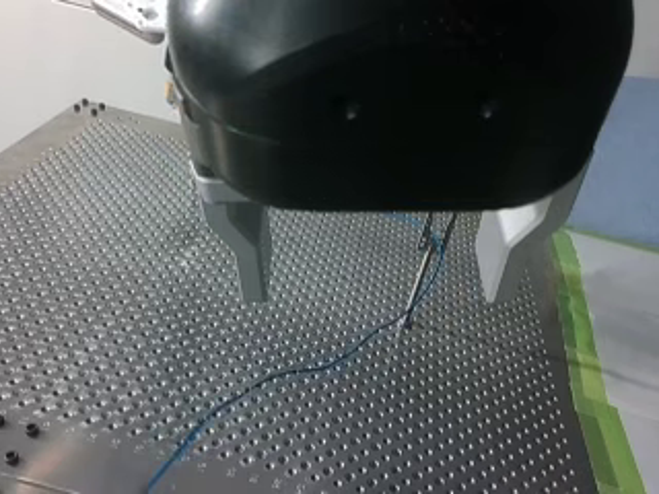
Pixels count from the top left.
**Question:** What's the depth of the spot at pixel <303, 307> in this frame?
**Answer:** The distance from the camera to the spot at pixel <303, 307> comes out to 728 mm.

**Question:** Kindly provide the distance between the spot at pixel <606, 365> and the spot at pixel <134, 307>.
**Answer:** The Euclidean distance from the spot at pixel <606, 365> to the spot at pixel <134, 307> measures 557 mm.

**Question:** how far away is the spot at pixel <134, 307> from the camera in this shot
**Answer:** The camera is separated from the spot at pixel <134, 307> by 669 mm.

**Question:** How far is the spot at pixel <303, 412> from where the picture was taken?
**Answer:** The range from the camera to the spot at pixel <303, 412> is 593 mm.

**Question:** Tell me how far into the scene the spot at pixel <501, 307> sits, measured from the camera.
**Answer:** As far as I can tell, the spot at pixel <501, 307> is 811 mm from the camera.

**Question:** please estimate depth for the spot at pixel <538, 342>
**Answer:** In camera coordinates, the spot at pixel <538, 342> has a depth of 764 mm.

